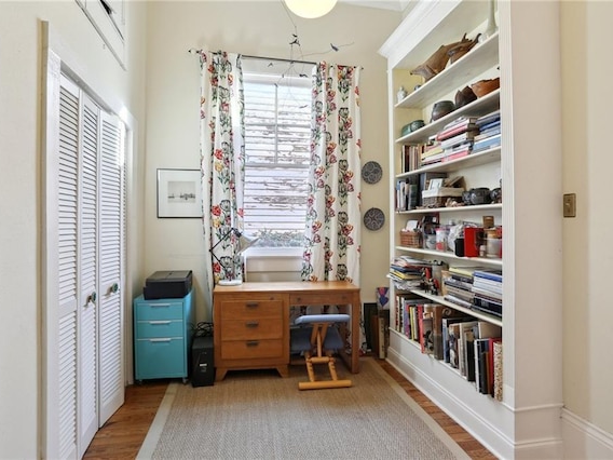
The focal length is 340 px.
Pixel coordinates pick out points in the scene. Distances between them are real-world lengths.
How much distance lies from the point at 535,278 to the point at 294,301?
1.62 metres

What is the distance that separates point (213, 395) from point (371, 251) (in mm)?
1863

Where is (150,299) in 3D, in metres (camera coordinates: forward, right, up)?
(2.46, -1.14, -0.51)

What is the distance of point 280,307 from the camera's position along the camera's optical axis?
265 cm

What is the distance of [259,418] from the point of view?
83.1 inches

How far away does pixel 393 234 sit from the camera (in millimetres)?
2963

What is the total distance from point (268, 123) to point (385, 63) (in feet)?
4.32

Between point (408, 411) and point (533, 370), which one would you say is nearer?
point (533, 370)

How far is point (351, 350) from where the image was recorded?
2.85 meters

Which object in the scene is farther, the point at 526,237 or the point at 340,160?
the point at 340,160

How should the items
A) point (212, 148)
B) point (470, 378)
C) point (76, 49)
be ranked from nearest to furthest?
point (76, 49) < point (470, 378) < point (212, 148)

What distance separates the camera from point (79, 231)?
166 centimetres

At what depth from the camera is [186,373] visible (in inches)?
99.8

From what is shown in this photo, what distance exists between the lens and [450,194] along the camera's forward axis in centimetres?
241

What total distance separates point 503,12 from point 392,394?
7.90 feet

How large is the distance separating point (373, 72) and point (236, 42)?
4.36 feet

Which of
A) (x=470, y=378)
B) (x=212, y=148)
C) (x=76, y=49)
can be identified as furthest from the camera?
(x=212, y=148)

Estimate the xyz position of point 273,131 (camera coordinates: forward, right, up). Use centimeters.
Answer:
(322, -31, 94)

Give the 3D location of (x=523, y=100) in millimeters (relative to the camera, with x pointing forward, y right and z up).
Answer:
(1719, 1093, 649)

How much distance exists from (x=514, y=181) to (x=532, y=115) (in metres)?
0.36

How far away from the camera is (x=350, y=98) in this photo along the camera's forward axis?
3.18 m

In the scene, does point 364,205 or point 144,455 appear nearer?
point 144,455

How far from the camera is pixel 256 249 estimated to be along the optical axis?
316 cm
